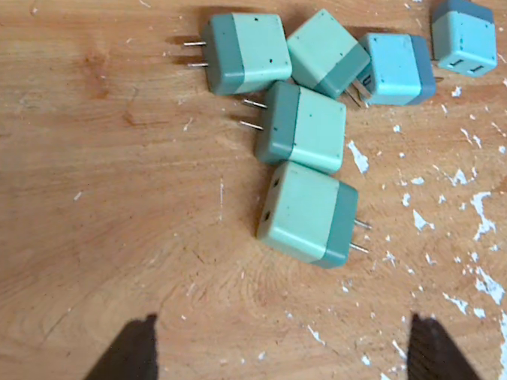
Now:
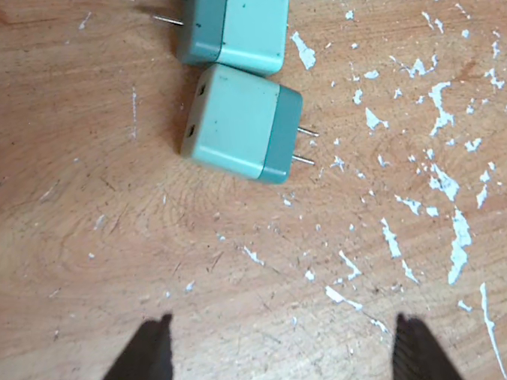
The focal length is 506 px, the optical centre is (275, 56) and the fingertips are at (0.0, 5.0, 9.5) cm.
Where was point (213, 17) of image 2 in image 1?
[286, 123]
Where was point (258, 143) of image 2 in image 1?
[321, 229]
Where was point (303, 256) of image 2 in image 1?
[360, 341]
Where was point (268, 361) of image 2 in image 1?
out of view
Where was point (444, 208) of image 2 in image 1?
[491, 310]
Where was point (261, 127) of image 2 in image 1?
[324, 215]
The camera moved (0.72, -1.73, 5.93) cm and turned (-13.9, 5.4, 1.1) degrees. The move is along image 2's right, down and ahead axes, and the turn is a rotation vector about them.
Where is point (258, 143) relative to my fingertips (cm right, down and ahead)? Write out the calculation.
In image 1: (321, 229)
Lens distortion: small, but non-square pixels can throw off triangulation
Depth by eye ~ 22.0 cm
Right of the camera ~ -0.8 cm
Down from the camera ~ 3.6 cm
From the fingertips = (right, down, depth) - fingertips = (-0.8, 3.6, 22.0) - (0.0, 5.0, 9.5) = (-0.8, -1.4, 12.5) cm
Between the fingers? no
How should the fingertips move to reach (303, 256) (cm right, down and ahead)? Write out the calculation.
In image 1: (360, 341)
Lens distortion: small, but non-square pixels can throw off triangulation
Depth by eye ~ 24.8 cm
Right of the camera ~ 1.4 cm
Down from the camera ~ 9.2 cm
From the fingertips = (right, down, depth) - fingertips = (1.4, 9.2, 24.8) - (0.0, 5.0, 9.5) = (1.4, 4.2, 15.3) cm
Between the fingers? no
